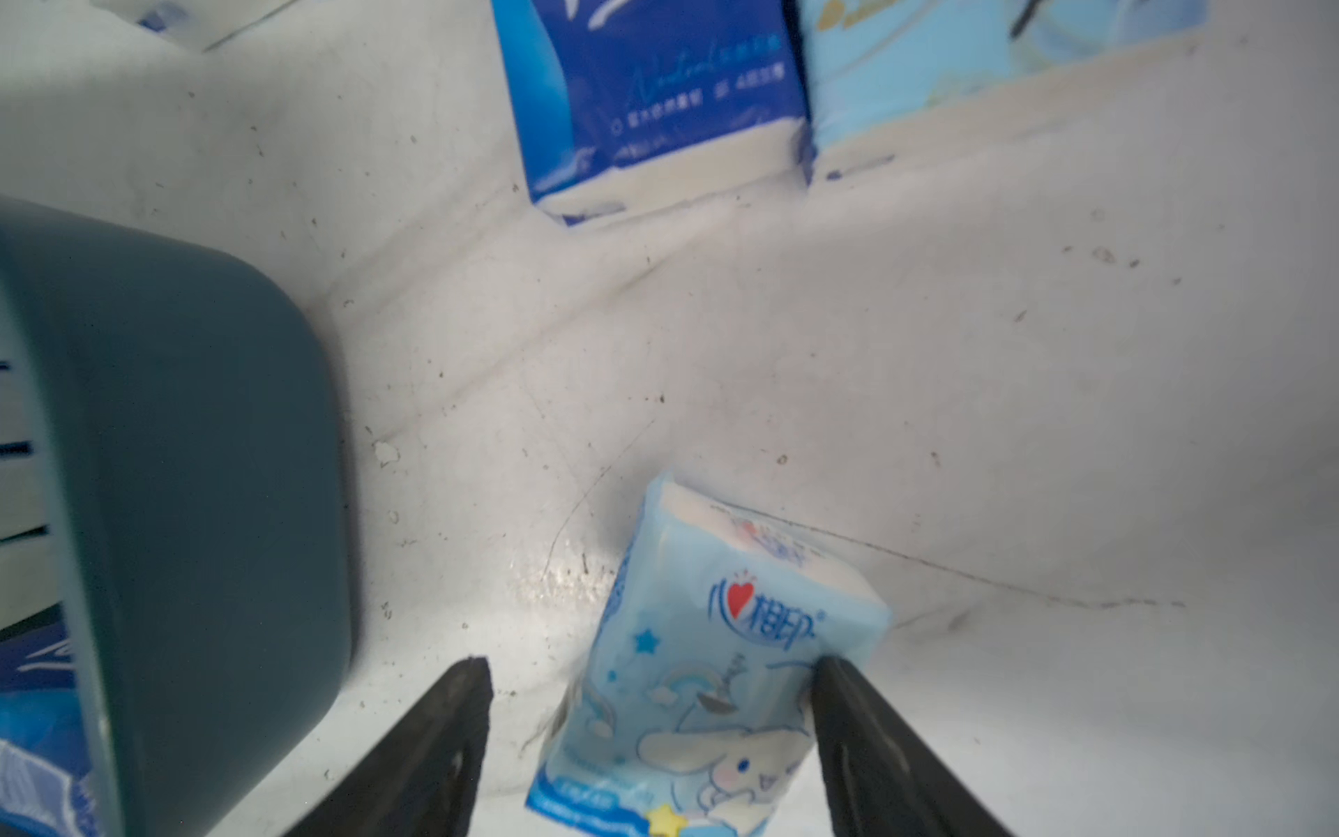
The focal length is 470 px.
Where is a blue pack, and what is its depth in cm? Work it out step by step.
Location: (634, 79)
Edge pixels: (514, 116), (795, 62)
Apparent span = sqrt((795 - 514)^2 + (116 - 62)^2) = 286 px
Actual span: about 4.9 cm
Distance from the camera = focal length * actual span / apparent span = 470 * 4.9 / 286 = 8.1 cm
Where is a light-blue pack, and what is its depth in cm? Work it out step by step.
Location: (681, 736)
Edge pixels: (594, 640), (813, 729)
Apparent span = sqrt((813 - 594)^2 + (729 - 640)^2) = 236 px
Actual span: about 4.6 cm
Distance from the camera = focal length * actual span / apparent span = 470 * 4.6 / 236 = 9.2 cm
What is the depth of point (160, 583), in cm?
9.0
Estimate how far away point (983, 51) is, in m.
0.068
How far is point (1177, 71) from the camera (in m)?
0.085
